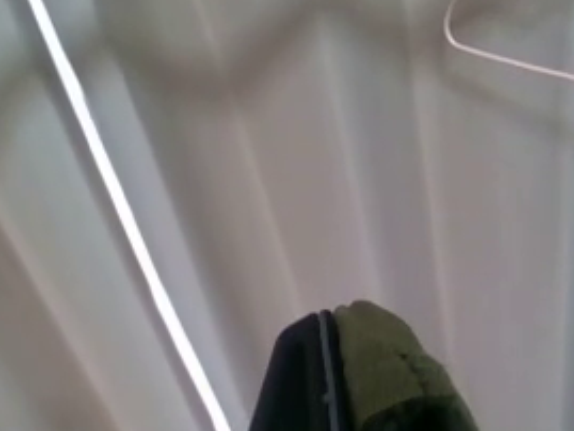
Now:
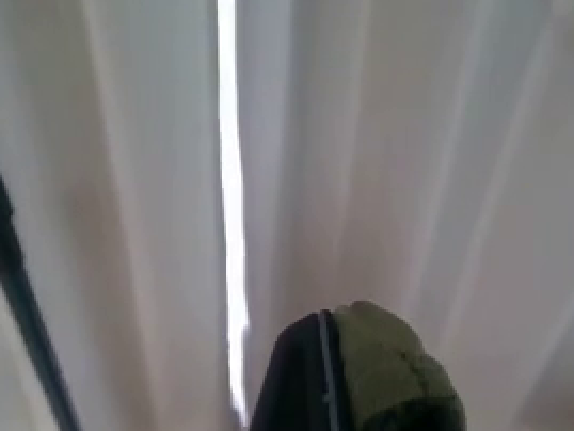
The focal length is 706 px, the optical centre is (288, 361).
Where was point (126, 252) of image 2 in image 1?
out of view
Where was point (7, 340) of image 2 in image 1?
out of view
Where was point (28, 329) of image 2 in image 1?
out of view
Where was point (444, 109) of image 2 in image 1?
[355, 232]
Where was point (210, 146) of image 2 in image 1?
[157, 330]
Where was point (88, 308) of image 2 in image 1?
out of view
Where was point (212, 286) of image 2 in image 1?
out of view
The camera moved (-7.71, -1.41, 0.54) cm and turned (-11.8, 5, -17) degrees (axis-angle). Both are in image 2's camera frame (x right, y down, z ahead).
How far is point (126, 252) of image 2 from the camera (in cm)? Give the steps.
Same point in image 1: out of view, so can't triangulate
Depth by eye ≈ 82.1 cm
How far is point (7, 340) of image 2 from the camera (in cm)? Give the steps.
Same point in image 1: out of view, so can't triangulate
Depth by eye ≈ 92.6 cm
